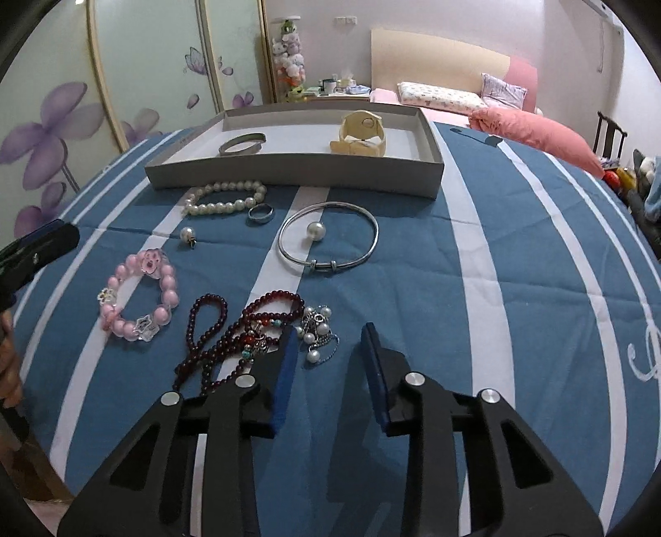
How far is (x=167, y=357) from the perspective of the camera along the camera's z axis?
0.122 m

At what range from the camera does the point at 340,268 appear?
0.159 meters

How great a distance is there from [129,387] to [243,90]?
2001 mm

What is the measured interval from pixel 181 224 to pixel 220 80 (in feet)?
5.191

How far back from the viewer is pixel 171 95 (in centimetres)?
88.0

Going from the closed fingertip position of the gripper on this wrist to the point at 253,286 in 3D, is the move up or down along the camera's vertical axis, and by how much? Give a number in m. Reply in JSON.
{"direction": "up", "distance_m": 0.025}

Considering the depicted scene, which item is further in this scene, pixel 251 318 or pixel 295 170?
pixel 295 170

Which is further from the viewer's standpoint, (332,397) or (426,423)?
(332,397)

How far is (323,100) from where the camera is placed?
1.600 metres

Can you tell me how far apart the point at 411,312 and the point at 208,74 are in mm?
1712

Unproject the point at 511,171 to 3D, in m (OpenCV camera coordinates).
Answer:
(0.232, -0.124, 0.249)

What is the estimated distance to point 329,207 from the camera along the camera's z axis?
0.201 m

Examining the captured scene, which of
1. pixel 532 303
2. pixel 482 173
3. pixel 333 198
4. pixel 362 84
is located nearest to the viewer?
pixel 532 303

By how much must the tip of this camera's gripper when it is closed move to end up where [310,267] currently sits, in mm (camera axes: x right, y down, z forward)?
(-14, -37, 29)

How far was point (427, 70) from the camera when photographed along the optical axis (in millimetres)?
1463

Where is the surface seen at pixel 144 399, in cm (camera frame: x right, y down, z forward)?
(-10.8, 7.6, 10.4)

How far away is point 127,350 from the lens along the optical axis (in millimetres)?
124

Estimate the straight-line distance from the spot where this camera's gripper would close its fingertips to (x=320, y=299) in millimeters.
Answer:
26

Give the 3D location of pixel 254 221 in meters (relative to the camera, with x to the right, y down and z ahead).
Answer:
(-0.061, -0.037, 0.196)

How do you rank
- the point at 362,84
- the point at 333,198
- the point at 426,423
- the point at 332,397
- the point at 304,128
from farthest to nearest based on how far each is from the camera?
the point at 362,84 > the point at 304,128 > the point at 333,198 > the point at 332,397 > the point at 426,423

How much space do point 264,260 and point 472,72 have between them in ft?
7.550

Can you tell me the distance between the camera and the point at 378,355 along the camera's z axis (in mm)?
92

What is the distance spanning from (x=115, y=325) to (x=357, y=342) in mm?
160

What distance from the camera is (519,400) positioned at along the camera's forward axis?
94 millimetres

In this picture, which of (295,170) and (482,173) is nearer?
(295,170)

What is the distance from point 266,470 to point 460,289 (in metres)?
0.147

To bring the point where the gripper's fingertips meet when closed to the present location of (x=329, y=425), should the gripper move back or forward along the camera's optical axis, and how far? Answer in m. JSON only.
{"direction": "back", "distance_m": 0.028}
